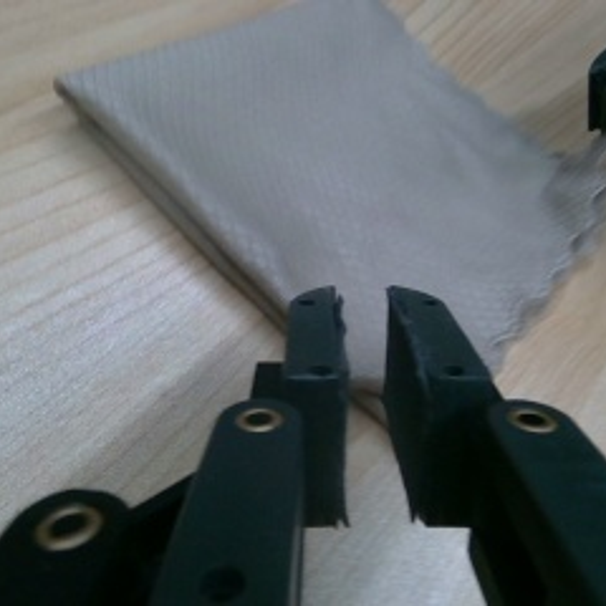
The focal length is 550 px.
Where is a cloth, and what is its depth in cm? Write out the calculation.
Position in the image: (339, 172)
Edge pixels: (168, 45), (529, 309)
Size in the image = sqrt((529 - 168)^2 + (309 - 45)^2) = 447 px
Actual size: about 13.1 cm
Depth = focal length * actual size / size in the image = 550 * 13.1 / 447 = 16.1 cm
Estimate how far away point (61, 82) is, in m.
0.142
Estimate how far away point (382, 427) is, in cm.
11.9
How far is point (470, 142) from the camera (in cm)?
18.7
